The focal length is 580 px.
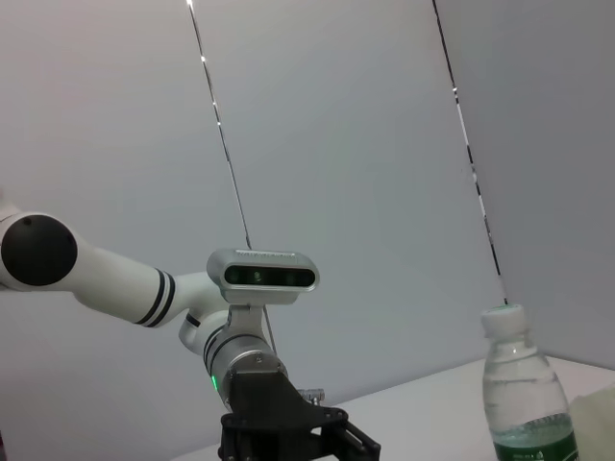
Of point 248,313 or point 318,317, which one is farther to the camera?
point 318,317

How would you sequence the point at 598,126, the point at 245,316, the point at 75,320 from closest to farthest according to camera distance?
the point at 245,316
the point at 598,126
the point at 75,320

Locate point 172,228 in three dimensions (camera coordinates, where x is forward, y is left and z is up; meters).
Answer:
(0.871, 0.212, 0.005)

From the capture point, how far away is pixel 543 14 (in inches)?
29.41

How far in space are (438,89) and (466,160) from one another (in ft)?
0.42

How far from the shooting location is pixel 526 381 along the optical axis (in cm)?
43.0

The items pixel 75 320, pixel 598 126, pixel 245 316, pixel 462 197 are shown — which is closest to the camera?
pixel 245 316

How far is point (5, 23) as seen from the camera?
82.4cm

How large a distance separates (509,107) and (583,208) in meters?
0.19

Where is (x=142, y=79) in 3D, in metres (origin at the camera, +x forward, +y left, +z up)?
(0.868, 0.253, 0.226)

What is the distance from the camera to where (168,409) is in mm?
861

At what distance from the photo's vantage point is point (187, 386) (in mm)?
869

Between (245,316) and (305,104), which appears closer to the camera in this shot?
(245,316)

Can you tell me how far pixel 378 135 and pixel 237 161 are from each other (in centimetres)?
23.4

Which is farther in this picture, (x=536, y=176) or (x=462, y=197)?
(x=462, y=197)

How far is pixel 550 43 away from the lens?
74.8 cm

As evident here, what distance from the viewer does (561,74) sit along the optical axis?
0.74m

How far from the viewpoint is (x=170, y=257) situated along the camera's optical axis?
0.87 m

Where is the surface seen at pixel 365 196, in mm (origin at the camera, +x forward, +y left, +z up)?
(944, -84, 58)

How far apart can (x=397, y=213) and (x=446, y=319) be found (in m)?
0.19

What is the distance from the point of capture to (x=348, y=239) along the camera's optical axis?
93.5 cm

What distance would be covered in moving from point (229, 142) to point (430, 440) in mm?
510

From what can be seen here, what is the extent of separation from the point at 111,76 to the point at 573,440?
750 mm
